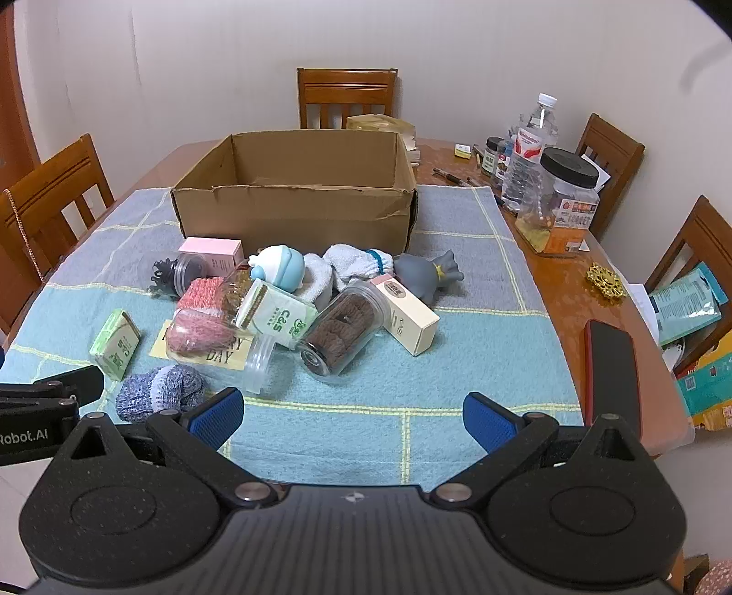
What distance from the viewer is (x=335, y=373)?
11.64 inches

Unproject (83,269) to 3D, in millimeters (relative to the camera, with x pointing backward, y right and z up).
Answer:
(-417, -437, 72)

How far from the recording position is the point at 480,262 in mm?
435

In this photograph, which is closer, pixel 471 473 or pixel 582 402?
pixel 471 473

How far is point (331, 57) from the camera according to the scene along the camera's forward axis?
1.058m

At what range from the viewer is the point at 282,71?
109.8 centimetres

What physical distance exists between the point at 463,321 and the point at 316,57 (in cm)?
126.2

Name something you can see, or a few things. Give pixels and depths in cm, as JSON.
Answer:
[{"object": "wooden table", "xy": [544, 292], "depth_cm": 40.0}]

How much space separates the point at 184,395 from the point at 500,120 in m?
1.506

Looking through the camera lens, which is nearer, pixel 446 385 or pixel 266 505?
pixel 266 505

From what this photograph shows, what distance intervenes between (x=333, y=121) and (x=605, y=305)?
1.228 m

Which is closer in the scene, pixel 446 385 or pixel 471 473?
pixel 471 473

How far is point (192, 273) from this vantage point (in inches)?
14.11

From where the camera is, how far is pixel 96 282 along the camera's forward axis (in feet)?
1.299

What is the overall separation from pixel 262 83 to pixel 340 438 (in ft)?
4.633

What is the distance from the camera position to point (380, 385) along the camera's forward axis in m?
0.306

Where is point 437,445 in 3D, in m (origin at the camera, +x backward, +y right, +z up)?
(-0.265, 0.070, -0.109)

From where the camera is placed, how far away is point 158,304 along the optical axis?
37.2 cm
